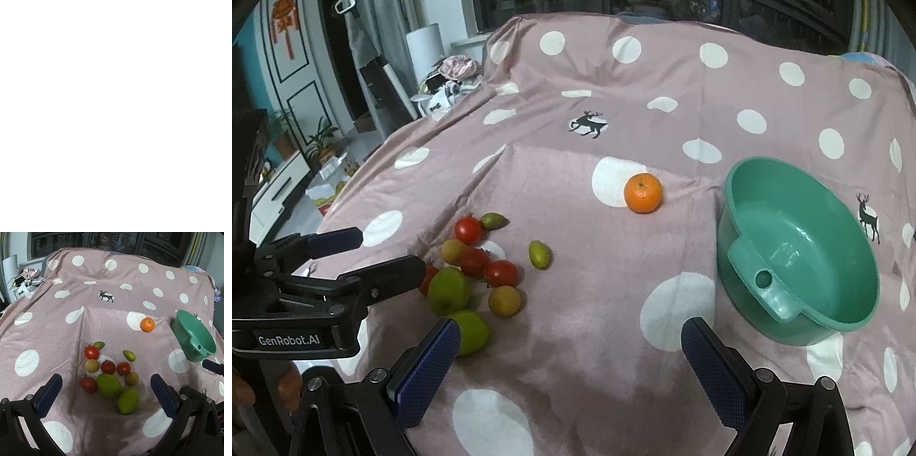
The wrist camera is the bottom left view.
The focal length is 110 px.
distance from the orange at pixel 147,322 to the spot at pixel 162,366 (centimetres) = 13.7
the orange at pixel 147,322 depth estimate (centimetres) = 30.1
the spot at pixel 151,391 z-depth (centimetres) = 19.7
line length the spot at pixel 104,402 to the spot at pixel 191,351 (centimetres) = 26.5
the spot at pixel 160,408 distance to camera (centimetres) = 14.6
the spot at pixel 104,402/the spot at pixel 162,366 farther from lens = spot at pixel 162,366
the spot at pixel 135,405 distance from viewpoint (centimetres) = 15.0
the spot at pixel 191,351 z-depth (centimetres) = 24.2
